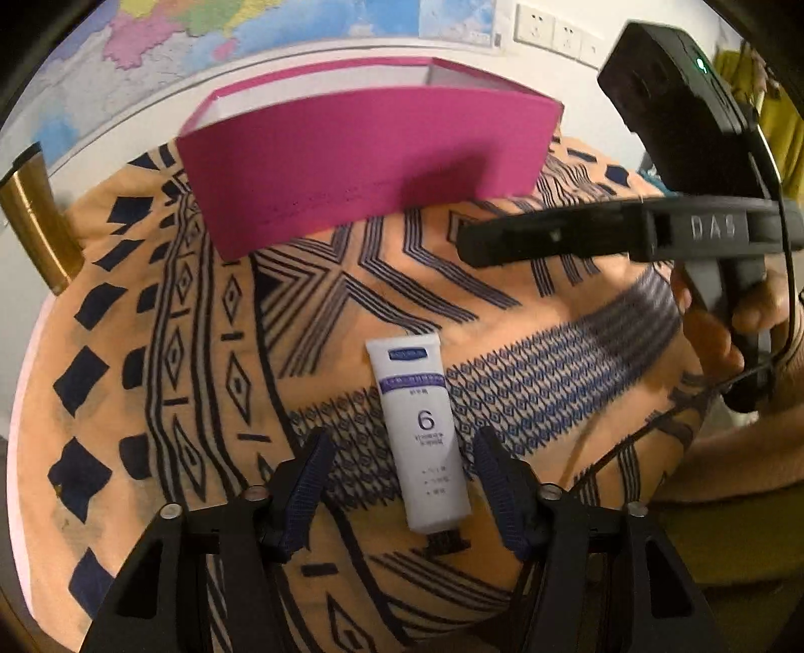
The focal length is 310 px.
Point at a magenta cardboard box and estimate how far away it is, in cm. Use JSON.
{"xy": [362, 155], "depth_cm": 17.3}
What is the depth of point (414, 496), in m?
0.110
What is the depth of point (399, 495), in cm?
11.9
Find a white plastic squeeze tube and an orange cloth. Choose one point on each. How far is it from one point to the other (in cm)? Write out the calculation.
White plastic squeeze tube: at (421, 430), depth ≈ 11.9 cm
Orange cloth: at (150, 351), depth ≈ 15.1 cm
Difference across the image ≈ 17.4 cm
Depth difference = 15.1 - 11.9 = 3.2 cm
Straight-line distance = √(difference across the image² + depth difference²) = √(17.4² + 3.2²) = 17.7 cm
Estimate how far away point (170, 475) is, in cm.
11.2
